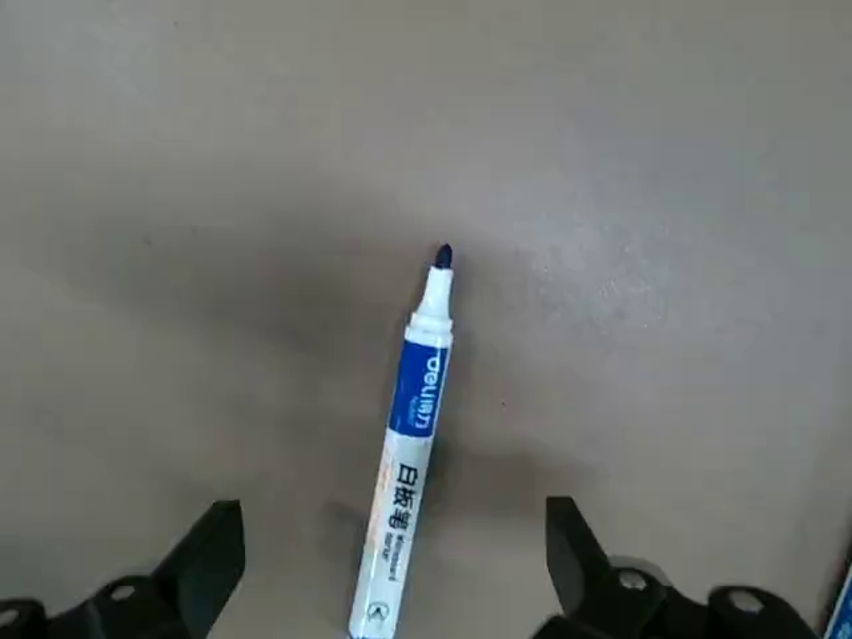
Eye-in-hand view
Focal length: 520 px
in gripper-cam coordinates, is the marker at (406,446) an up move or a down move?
Up.
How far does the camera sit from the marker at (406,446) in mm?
158 mm.
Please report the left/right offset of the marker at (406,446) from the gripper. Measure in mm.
Right: 2 mm.
